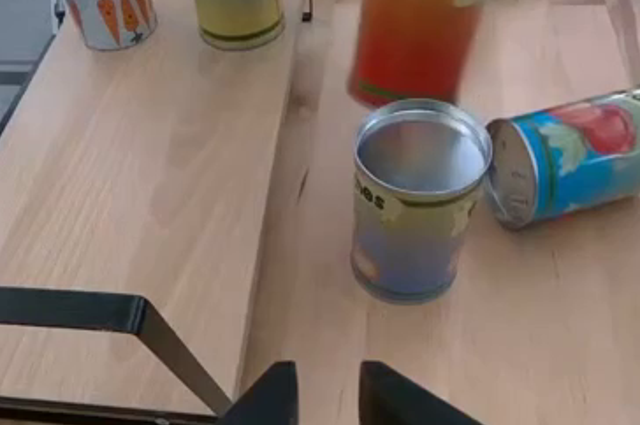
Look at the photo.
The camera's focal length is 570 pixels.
Q1. How much left-right adjustment before the fingers are lined up with the blue-labelled can @ (424, 146)?
A1. 6.2 cm right.

